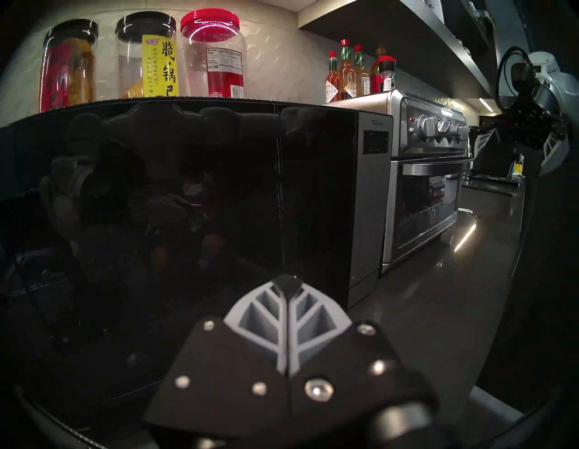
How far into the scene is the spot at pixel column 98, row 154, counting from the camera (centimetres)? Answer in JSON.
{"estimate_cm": 11.7}
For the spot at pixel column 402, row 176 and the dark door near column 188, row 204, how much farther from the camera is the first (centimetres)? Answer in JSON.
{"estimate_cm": 19.2}
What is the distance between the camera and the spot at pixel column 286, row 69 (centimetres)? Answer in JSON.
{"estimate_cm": 59.6}
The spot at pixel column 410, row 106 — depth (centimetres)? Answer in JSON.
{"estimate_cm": 32.9}
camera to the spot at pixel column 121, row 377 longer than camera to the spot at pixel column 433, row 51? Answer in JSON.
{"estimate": false}
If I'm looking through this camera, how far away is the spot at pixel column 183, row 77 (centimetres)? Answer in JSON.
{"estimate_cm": 37.9}
